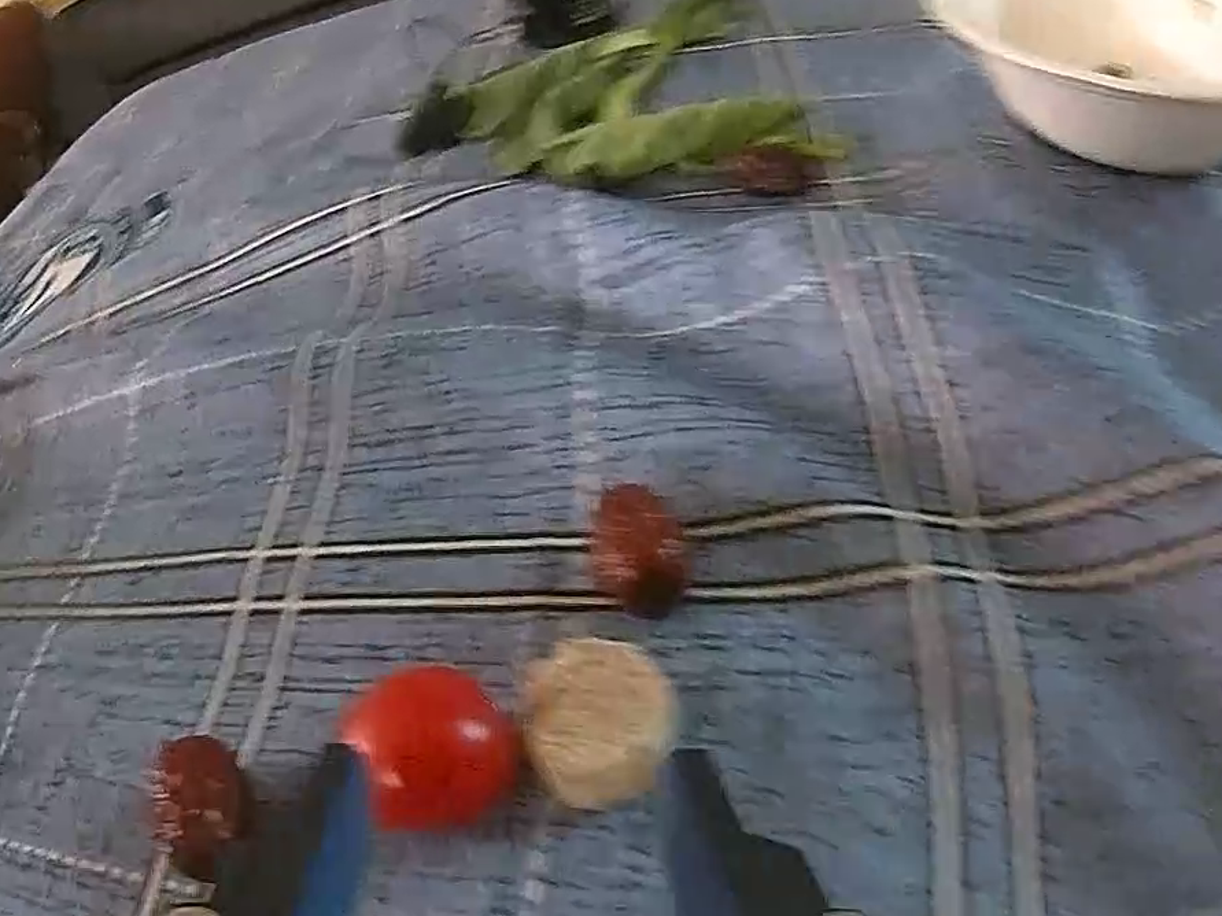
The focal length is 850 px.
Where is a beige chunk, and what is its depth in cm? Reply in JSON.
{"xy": [601, 713], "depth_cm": 14.1}
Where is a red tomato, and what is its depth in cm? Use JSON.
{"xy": [440, 750], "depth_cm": 13.8}
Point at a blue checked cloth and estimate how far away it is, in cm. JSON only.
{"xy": [1104, 627], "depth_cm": 13.0}
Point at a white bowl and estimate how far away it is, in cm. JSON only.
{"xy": [1141, 51], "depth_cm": 21.6}
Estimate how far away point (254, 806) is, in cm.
16.0
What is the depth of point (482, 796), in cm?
13.9
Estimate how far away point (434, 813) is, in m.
0.139
